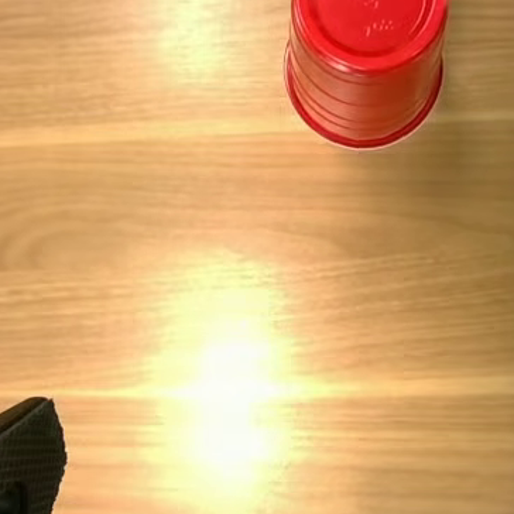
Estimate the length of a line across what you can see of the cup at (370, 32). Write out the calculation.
Physical size ≈ 6.3 cm
Opposite edges: (290, 26), (442, 39)
Size in the image = sqrt((442 - 290)^2 + (39 - 26)^2) = 153 px
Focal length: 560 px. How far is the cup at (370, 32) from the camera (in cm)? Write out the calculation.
Distance from the camera = focal length * physical size / size in the image = 560 * 6.3 / 153 = 23.1 cm
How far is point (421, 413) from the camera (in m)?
0.338
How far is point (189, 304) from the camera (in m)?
0.341
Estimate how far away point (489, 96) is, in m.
0.328
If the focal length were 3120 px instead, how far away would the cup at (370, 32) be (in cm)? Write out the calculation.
Distance from the camera = focal length * physical size / size in the image = 3120 * 6.3 / 153 = 128.5 cm
